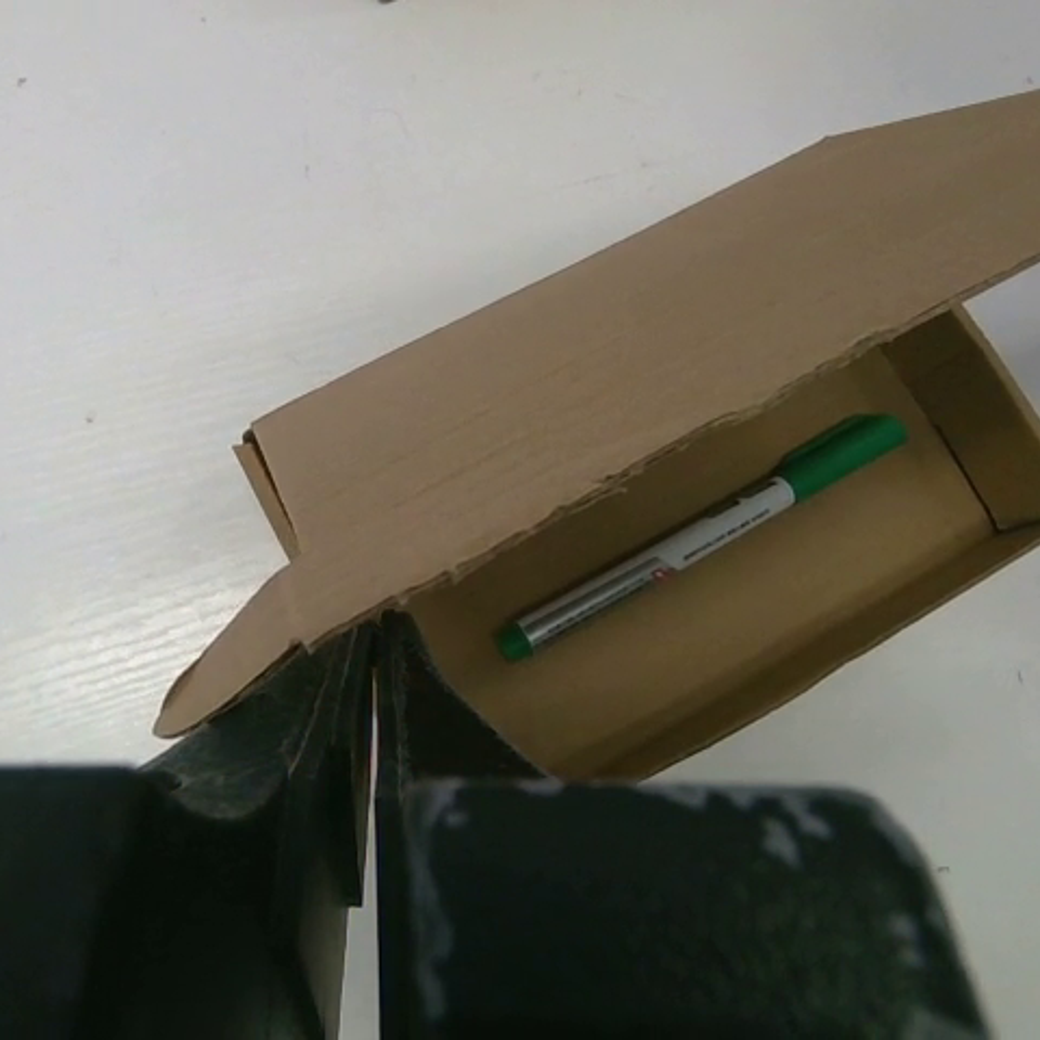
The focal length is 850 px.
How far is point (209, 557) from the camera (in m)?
0.259
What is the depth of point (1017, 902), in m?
0.243
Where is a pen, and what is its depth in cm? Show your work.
Location: (859, 438)
Edges: (499, 646), (898, 418)
Apparent size = sqrt((898 - 499)**2 + (646 - 418)**2) = 460 px
True size ~ 14.1 cm
Distance from the camera = focal length * true size / apparent size = 850 * 14.1 / 460 = 26.1 cm
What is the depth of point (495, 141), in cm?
28.7
